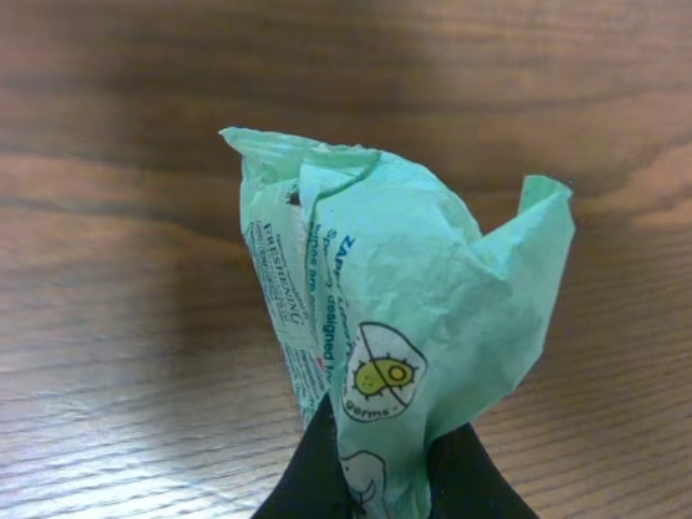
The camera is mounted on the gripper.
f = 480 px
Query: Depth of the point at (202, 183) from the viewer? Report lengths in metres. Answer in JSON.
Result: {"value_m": 0.146}
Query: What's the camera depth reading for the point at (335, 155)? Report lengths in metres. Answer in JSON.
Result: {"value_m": 0.087}
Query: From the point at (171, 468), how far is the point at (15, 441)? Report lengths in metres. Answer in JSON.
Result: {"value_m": 0.038}
